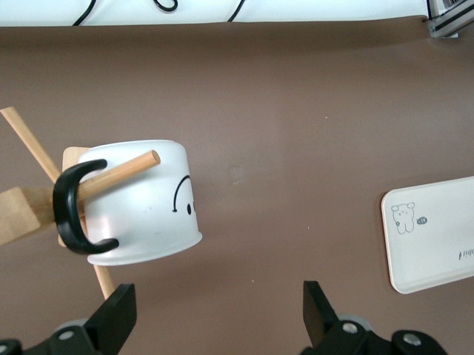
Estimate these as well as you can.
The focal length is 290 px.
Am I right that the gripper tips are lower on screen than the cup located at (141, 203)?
yes
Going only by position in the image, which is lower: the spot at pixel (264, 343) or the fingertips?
the spot at pixel (264, 343)
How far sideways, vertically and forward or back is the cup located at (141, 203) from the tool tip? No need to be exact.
left: 6 centimetres, then up: 4 centimetres, then forward: 4 centimetres
